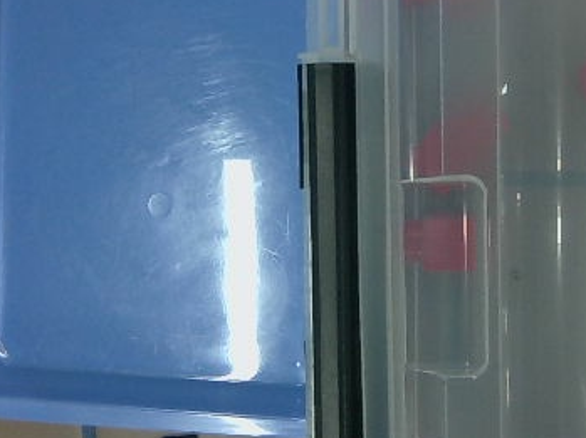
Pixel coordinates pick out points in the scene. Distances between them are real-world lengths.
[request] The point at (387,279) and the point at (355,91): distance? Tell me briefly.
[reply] roughly 7.9 centimeters
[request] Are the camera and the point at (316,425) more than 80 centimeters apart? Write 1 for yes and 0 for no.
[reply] 0
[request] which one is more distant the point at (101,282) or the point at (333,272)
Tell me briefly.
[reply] the point at (101,282)
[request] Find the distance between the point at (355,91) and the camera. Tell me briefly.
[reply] 30.9 centimeters, roughly.
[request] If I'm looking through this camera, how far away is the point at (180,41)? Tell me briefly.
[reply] Its depth is about 49.1 centimeters.
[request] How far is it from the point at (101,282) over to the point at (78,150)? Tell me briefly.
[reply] Looks like 8.6 centimeters.
